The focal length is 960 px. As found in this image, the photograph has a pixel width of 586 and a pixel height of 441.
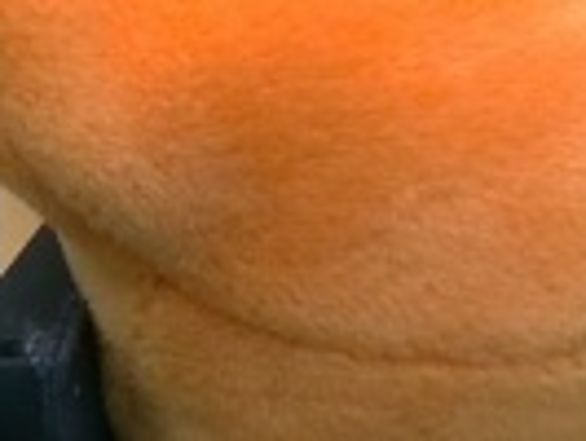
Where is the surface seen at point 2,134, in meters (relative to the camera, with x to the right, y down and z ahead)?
(-0.020, -0.006, 0.066)

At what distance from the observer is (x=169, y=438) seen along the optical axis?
0.076m

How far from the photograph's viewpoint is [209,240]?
0.222 feet

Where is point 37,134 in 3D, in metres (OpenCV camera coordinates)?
(-0.017, -0.006, 0.065)

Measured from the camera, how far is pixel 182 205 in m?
0.067

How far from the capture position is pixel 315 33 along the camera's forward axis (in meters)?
0.064

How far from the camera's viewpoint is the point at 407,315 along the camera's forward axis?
0.067 m

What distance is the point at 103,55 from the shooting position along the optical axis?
6.4 cm

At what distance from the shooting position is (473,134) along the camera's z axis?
6.4cm

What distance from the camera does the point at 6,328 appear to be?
0.074 meters

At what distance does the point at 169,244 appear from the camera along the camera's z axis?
0.068 m

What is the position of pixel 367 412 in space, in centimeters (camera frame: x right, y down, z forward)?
(0.6, 1.4, 7.0)

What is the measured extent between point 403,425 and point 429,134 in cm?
2.2
